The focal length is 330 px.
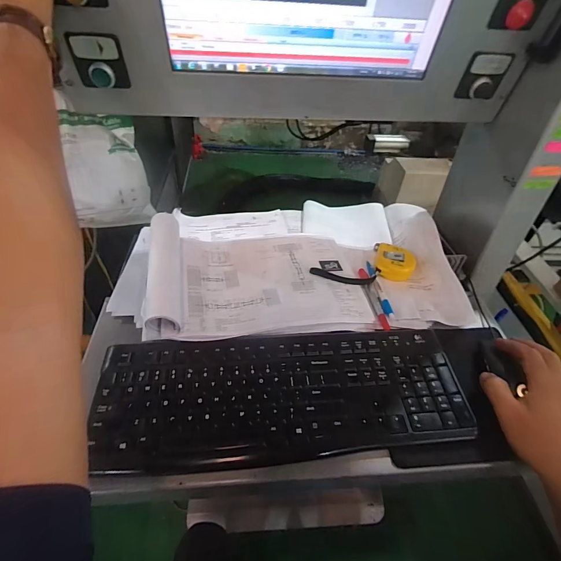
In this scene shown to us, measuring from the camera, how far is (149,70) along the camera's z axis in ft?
1.389

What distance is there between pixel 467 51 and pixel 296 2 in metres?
0.233

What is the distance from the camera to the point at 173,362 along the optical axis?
415 mm

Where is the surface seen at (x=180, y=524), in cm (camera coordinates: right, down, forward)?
(-34.8, 84.7, 115.5)

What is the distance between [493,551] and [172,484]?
1.445m

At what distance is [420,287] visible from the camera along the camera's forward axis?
1.831ft

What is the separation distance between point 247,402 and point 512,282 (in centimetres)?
133.3

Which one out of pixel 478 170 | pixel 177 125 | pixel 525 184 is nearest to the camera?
pixel 525 184

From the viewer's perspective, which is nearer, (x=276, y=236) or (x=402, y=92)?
(x=402, y=92)

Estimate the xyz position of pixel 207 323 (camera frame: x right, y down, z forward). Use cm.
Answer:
(-9.6, 5.6, 43.7)

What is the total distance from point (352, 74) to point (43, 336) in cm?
47.0

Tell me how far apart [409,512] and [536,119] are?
4.711ft

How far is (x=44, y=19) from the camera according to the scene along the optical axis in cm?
28.9

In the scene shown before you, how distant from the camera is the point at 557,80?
1.375 feet

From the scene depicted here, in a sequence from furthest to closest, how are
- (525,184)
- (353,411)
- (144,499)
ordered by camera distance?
1. (525,184)
2. (353,411)
3. (144,499)

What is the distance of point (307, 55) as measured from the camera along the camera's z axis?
0.432 meters

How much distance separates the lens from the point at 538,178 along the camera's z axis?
0.475m

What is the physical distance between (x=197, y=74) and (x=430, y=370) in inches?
19.35

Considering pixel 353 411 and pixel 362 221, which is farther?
pixel 362 221

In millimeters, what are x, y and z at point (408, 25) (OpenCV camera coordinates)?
(160, -319, 417)

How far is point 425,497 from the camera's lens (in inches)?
53.94

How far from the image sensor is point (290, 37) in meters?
0.412
